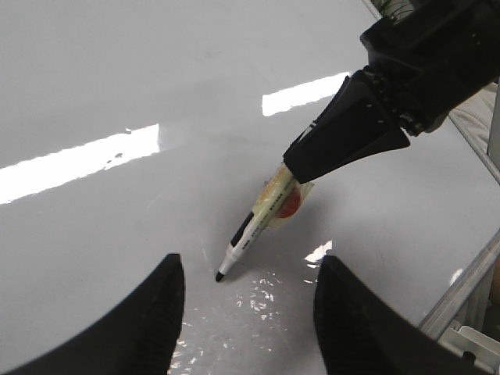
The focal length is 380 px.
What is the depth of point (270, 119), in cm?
38.7
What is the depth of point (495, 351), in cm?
51.6
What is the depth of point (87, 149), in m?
0.28
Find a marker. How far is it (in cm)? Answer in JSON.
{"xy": [276, 191], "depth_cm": 25.7}
